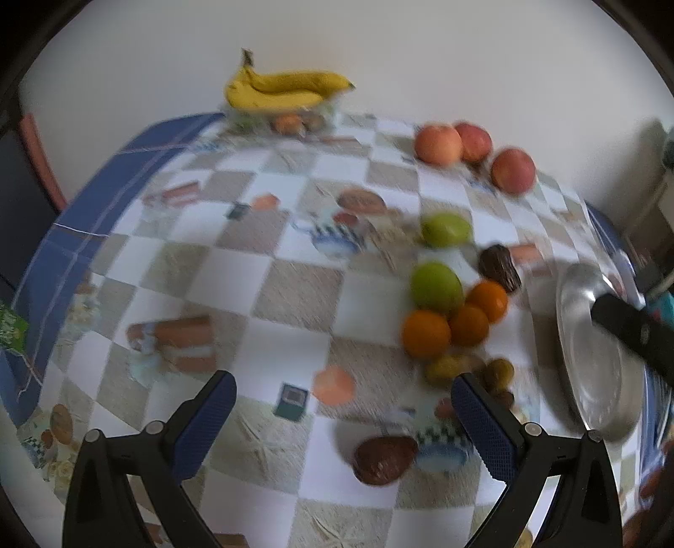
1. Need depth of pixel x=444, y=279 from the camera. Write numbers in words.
One hundred seventy-nine millimetres
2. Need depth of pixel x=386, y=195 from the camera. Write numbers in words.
Two hundred seventy-four millimetres
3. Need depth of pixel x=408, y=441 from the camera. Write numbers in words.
One hundred forty millimetres
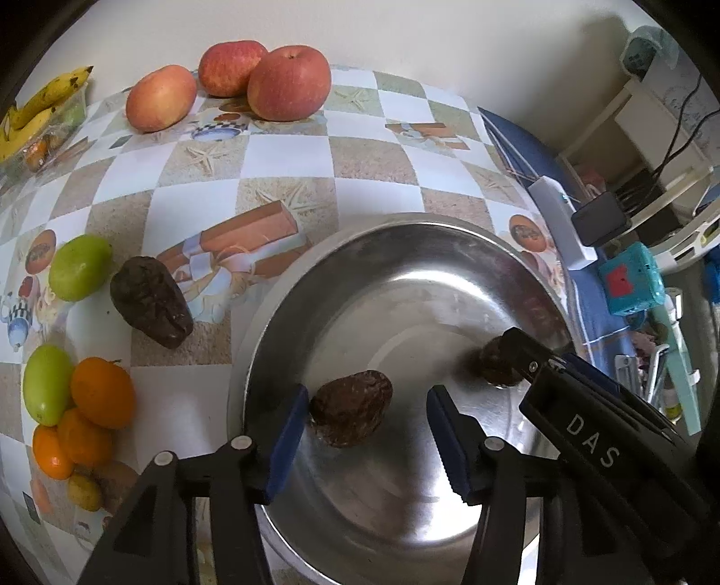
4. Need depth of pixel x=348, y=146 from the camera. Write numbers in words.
One hundred ninety-five millimetres
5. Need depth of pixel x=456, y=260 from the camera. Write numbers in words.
One hundred seventy-three millimetres
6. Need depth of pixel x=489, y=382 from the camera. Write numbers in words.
One hundred fifty-six millimetres
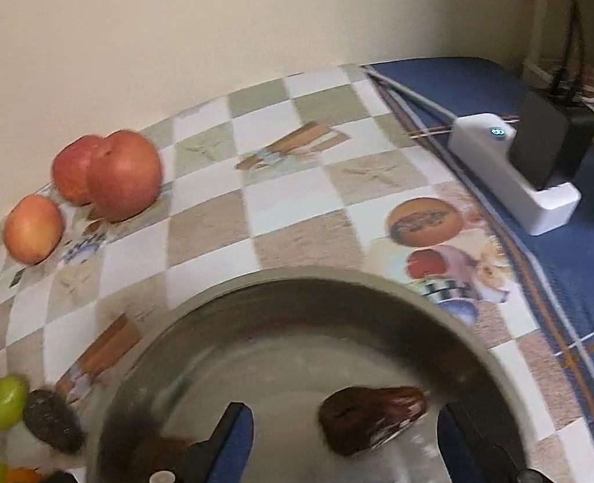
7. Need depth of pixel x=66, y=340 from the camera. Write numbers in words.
Two hundred thirty-five millimetres
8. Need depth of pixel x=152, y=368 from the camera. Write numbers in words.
One hundred eighty-four millimetres
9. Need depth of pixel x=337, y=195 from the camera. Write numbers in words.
Two hundred fifty-three millimetres
